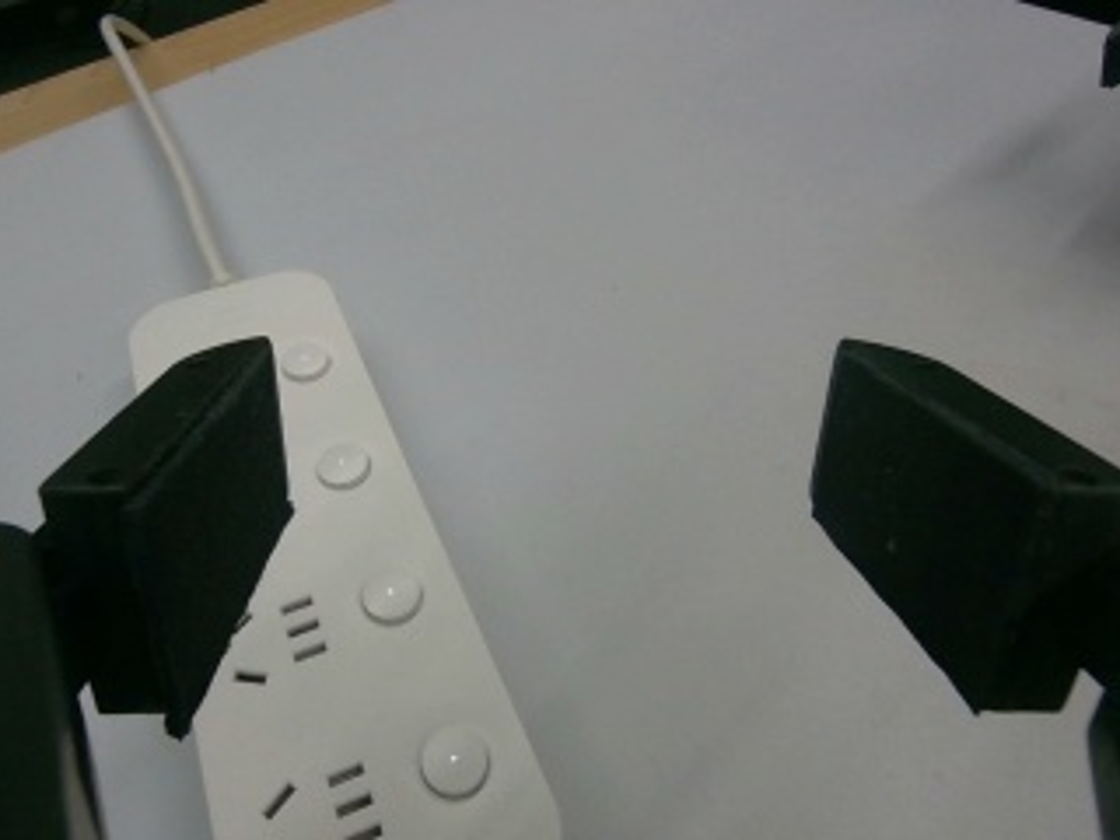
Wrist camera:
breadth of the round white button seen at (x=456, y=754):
1.4 cm
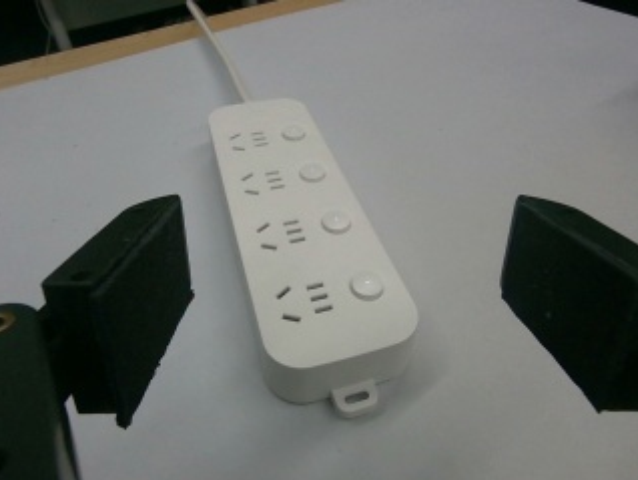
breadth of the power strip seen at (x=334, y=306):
6.7 cm
